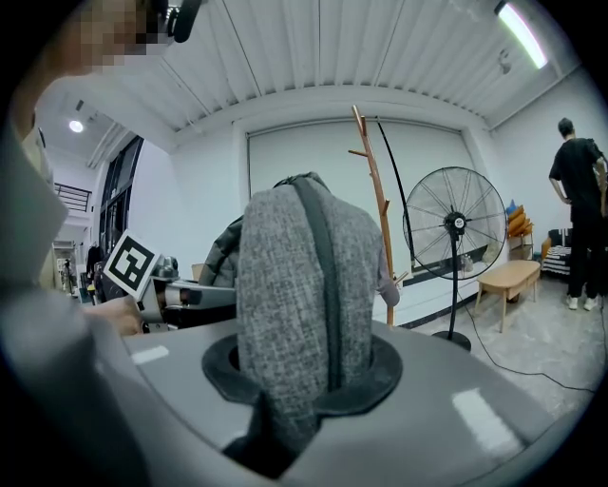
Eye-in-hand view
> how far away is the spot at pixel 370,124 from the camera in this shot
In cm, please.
around 146.7 centimetres
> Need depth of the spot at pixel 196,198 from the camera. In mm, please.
around 1423 millimetres
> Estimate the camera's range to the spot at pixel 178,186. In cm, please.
around 145.3 centimetres
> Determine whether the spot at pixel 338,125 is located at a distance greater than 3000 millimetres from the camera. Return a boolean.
false
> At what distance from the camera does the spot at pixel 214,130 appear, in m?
around 1.431 metres
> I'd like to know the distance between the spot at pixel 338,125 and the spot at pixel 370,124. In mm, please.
around 439 millimetres
